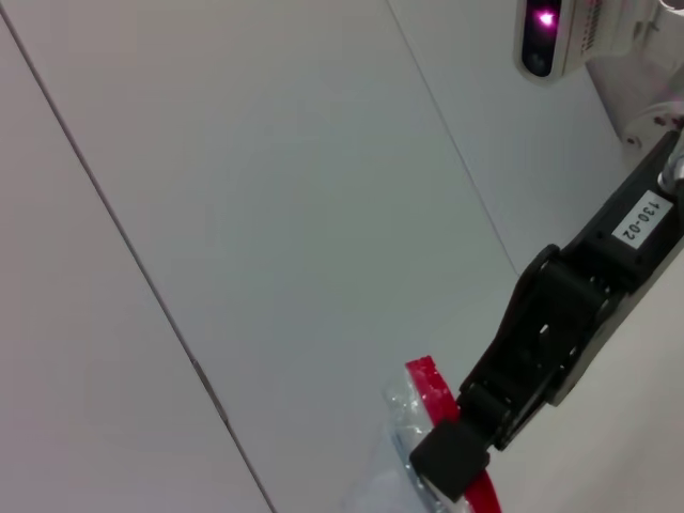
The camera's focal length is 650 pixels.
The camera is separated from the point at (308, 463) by eighteen inches.
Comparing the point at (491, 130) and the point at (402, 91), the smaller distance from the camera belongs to the point at (402, 91).
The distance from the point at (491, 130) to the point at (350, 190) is ten inches.
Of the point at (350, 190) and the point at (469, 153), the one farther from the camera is the point at (469, 153).
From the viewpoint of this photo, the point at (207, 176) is eighteen inches away.
